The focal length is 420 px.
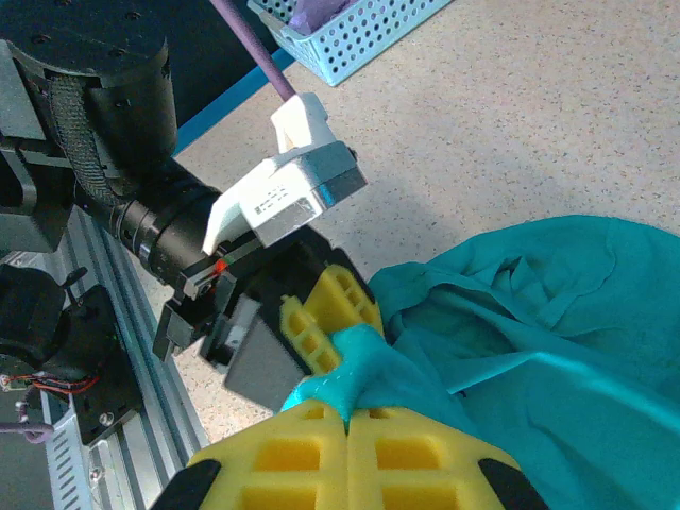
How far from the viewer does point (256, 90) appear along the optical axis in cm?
64.9

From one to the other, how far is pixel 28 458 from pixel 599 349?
1.842ft

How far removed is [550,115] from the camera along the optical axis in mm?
426

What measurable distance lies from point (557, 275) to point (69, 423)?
0.505 meters

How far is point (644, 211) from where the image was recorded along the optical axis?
1.131 ft

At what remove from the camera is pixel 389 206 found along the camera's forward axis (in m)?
0.441

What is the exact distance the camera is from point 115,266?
0.551m

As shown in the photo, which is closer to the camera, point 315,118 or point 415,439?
point 415,439

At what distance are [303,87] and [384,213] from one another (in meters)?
0.277

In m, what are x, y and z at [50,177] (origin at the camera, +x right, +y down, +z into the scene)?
(-0.150, -0.042, 0.212)

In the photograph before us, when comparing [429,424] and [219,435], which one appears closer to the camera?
[429,424]

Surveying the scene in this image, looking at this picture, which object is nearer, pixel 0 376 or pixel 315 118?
pixel 315 118

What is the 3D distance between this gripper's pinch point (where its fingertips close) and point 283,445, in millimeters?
24

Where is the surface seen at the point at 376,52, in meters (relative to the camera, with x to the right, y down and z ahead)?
(0.048, -0.285, 0.569)

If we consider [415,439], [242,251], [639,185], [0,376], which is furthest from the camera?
[0,376]

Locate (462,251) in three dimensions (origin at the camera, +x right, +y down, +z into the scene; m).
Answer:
(0.101, -0.007, 0.346)

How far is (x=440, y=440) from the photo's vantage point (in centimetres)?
6.9

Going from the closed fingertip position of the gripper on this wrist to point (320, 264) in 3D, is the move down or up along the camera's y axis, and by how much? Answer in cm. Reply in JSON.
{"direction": "up", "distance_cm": 3.2}

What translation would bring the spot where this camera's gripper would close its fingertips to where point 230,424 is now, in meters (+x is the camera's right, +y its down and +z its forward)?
(-0.104, 0.117, 0.287)

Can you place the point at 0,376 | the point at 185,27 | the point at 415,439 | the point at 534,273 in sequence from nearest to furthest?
the point at 415,439
the point at 534,273
the point at 0,376
the point at 185,27

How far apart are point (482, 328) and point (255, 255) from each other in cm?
18.3

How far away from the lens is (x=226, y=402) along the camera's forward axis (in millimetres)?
392

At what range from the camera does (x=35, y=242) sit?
8.68 inches

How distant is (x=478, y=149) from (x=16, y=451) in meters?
0.602

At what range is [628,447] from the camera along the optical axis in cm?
23.9

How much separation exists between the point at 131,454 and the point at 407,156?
1.374 ft

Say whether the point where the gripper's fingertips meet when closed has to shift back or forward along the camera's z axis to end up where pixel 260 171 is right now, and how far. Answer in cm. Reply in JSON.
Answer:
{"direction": "forward", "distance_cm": 7.5}
